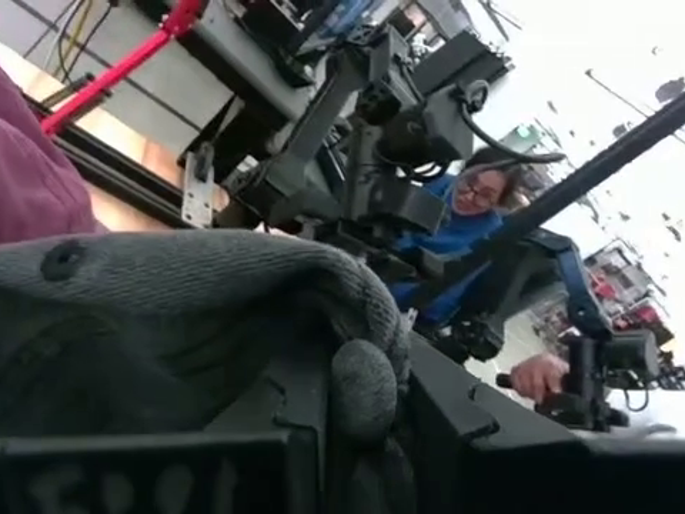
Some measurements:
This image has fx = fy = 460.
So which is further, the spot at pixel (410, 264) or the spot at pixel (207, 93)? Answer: the spot at pixel (207, 93)
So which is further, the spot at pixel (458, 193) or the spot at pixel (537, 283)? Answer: the spot at pixel (458, 193)
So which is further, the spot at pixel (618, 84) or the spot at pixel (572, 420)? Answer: the spot at pixel (618, 84)
